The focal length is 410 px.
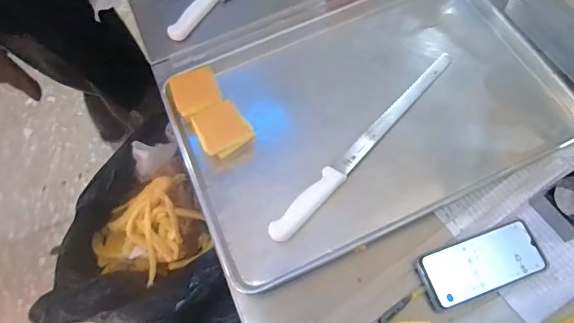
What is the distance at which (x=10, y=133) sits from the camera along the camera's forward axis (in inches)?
57.20

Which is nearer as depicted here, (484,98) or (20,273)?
(484,98)

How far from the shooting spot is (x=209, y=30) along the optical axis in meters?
0.758

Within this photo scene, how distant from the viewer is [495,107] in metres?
0.647

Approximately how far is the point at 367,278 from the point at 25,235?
3.867 ft

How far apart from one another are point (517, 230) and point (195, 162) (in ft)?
1.585

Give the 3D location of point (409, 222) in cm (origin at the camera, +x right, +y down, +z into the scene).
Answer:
(17.6, 8.7, 57.3)

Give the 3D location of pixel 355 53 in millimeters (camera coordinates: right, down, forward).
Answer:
(129, -202, 752)

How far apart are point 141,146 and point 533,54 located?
2.244 feet

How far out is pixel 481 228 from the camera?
1.805 feet

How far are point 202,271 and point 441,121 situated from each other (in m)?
0.465

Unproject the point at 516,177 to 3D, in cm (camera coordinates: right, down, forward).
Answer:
(33.9, 2.3, 58.0)

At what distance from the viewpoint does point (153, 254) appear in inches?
26.36

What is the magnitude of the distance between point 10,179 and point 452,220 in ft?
4.751

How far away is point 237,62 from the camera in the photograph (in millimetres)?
755

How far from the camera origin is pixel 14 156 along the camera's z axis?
4.761 feet

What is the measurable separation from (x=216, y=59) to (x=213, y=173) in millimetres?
223

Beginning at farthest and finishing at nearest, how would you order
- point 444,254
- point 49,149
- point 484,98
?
1. point 49,149
2. point 484,98
3. point 444,254

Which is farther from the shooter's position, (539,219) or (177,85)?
(177,85)

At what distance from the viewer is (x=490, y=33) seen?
2.241ft

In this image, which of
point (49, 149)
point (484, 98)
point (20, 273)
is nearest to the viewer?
point (484, 98)

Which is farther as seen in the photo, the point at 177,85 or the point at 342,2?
the point at 342,2

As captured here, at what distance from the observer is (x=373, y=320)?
1.730ft
